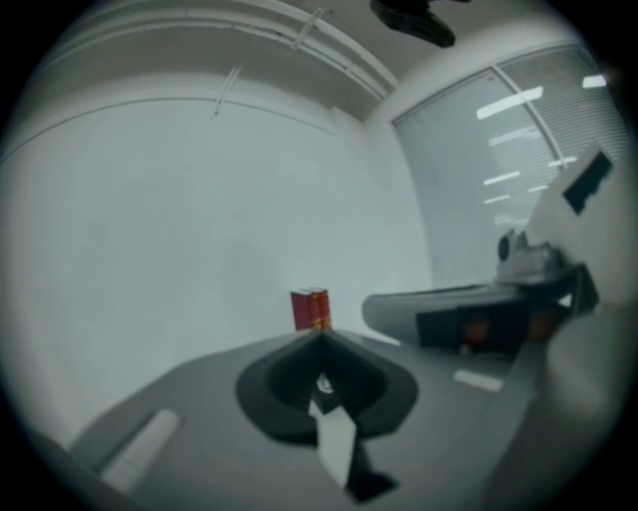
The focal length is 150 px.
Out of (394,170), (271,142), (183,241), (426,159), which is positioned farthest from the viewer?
(394,170)

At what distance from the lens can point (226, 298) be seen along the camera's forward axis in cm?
52.0

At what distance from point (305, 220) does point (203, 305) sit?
1.952 ft

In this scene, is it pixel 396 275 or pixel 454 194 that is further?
pixel 396 275

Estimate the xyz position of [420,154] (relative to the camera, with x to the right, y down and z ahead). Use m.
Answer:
(0.801, -0.808, 0.923)

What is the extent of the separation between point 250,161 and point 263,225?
0.34m

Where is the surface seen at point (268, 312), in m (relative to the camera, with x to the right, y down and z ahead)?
(-0.215, 0.244, 0.600)

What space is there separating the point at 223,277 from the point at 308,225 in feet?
1.53

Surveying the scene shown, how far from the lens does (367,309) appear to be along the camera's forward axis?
10.5 cm

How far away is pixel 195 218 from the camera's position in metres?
0.49

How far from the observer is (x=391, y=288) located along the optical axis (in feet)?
3.55

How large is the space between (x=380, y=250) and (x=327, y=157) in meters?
0.75

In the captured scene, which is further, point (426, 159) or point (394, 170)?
point (394, 170)

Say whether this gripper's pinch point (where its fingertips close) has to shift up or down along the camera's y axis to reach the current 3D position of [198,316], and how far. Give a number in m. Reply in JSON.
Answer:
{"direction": "down", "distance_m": 0.176}

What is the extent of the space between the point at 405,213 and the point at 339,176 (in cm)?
59.1

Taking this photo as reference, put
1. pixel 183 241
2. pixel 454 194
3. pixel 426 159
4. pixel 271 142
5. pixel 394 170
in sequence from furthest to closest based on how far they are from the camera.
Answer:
pixel 394 170 > pixel 426 159 > pixel 454 194 > pixel 271 142 > pixel 183 241

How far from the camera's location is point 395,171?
1090 mm

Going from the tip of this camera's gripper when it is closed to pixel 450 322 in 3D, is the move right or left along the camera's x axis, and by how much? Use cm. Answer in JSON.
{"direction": "right", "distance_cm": 4.9}

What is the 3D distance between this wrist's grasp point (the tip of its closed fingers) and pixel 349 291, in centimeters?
77.5

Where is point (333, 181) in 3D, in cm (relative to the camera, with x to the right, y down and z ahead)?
(9.1, -47.8, 89.9)

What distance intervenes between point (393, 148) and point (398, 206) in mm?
538

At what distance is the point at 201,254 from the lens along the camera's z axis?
489mm

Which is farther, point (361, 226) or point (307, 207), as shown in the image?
point (361, 226)

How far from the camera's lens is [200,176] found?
501 mm

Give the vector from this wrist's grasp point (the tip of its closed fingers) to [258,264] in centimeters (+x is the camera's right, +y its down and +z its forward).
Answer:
(-26.3, -1.5, 49.7)

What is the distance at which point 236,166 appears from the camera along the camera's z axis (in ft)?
1.94

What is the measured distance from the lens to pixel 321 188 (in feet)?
2.75
